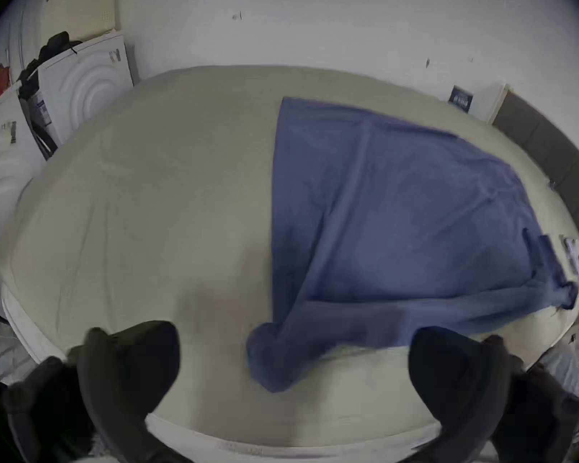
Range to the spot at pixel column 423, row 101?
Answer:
About 23.4 inches.
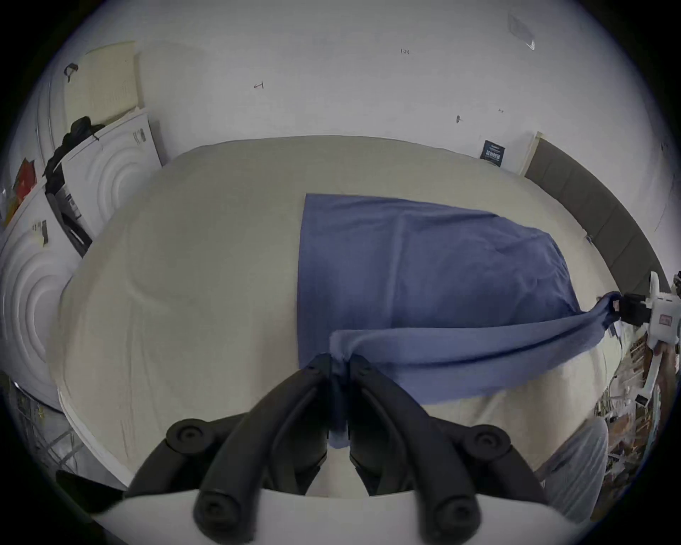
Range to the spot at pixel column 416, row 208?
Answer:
About 14.8 inches.
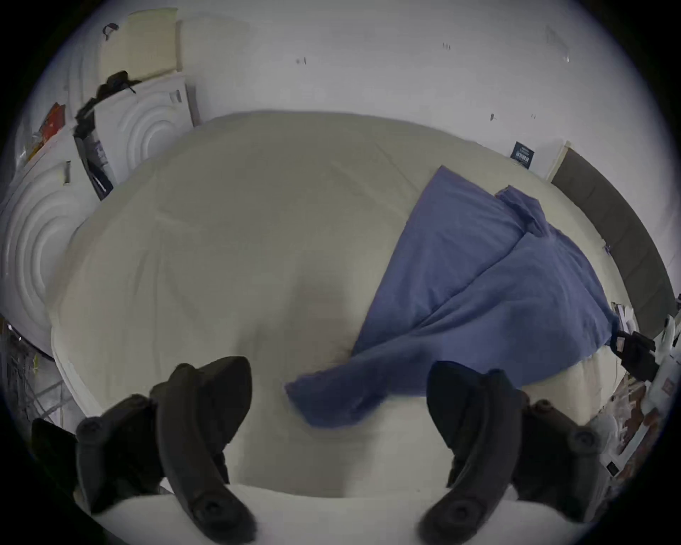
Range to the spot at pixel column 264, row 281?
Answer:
About 7.1 inches.
